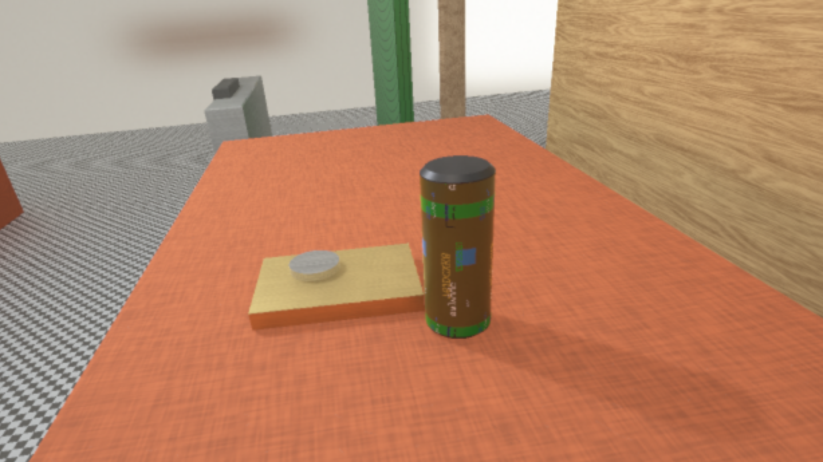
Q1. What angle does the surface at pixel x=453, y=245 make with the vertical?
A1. Around 0 degrees

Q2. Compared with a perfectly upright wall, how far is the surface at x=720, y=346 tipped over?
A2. Around 90 degrees

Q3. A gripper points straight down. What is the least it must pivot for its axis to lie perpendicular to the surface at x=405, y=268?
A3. Around 0 degrees

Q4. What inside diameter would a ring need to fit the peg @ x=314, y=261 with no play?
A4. Around 2 in

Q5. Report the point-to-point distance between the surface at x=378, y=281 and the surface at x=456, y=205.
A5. Around 5 in

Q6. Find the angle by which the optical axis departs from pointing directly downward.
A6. Around 66 degrees

